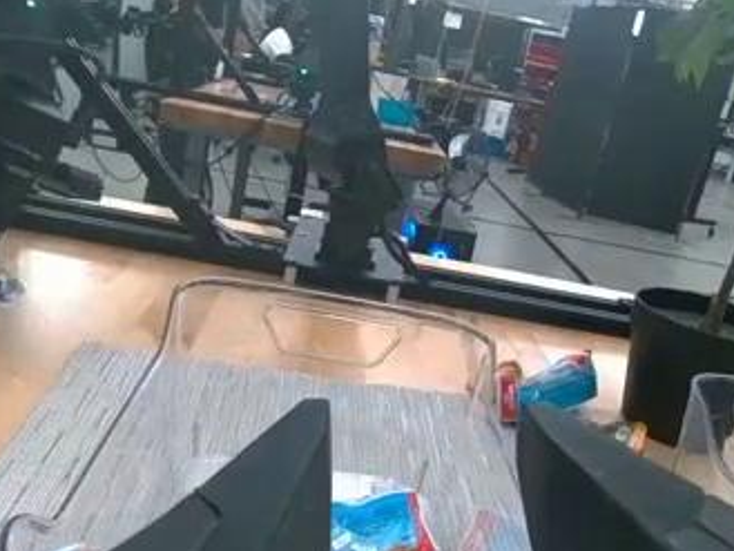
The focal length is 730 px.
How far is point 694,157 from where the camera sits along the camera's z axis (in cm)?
456.5

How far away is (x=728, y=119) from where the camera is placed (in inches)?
178.71

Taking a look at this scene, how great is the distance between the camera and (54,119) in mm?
533

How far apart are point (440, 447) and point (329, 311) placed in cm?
24.3

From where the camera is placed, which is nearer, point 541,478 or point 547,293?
point 541,478

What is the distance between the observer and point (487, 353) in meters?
0.659

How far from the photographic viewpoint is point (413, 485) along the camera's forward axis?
42.5 cm

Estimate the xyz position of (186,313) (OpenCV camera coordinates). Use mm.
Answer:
(-155, 33, 618)

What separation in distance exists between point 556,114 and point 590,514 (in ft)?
15.932

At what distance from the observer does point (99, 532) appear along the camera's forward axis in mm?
329

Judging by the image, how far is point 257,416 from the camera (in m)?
0.471

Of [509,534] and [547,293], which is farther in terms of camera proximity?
[547,293]

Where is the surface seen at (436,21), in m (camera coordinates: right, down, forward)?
(0.364, -1.341, 3.907)

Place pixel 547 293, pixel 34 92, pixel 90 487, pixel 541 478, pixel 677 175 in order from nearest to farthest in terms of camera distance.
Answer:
pixel 541 478
pixel 90 487
pixel 34 92
pixel 547 293
pixel 677 175

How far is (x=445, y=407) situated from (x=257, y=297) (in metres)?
0.234

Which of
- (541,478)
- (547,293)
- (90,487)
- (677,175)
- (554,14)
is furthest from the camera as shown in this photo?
(677,175)

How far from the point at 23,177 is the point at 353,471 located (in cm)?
33.6

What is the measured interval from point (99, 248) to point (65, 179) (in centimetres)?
16.8

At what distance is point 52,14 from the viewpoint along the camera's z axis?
54.2cm

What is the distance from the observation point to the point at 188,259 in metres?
0.751

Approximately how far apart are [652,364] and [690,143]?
14.631 ft

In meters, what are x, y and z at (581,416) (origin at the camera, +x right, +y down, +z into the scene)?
(0.171, 0.113, 0.571)
